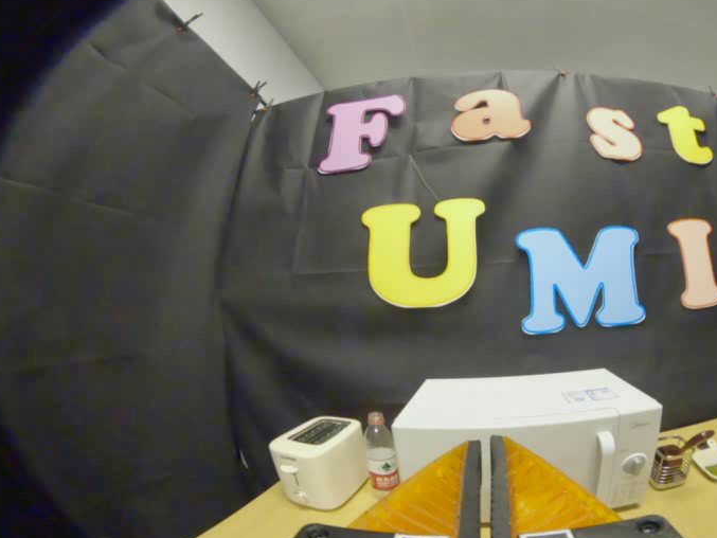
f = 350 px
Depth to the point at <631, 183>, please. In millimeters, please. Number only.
766
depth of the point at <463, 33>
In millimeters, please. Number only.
1861
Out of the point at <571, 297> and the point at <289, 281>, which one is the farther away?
point at <289, 281>
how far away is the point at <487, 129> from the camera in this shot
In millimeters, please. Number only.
987
